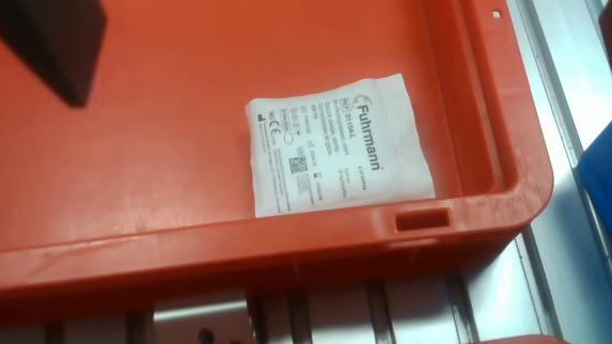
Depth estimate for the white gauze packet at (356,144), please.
324 millimeters.
